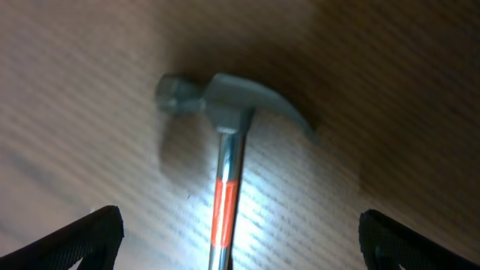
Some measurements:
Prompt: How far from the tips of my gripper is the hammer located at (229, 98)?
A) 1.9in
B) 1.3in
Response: A) 1.9in

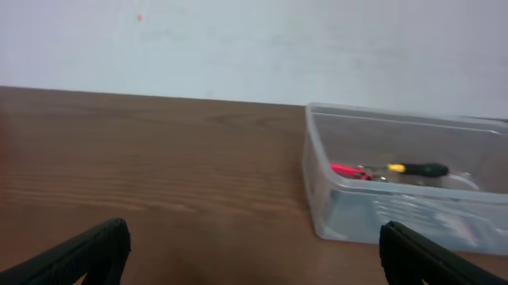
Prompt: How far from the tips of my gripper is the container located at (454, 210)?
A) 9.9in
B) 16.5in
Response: A) 9.9in

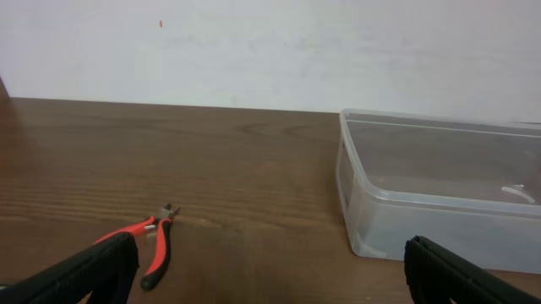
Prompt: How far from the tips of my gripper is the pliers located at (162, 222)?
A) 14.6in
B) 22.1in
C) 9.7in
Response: C) 9.7in

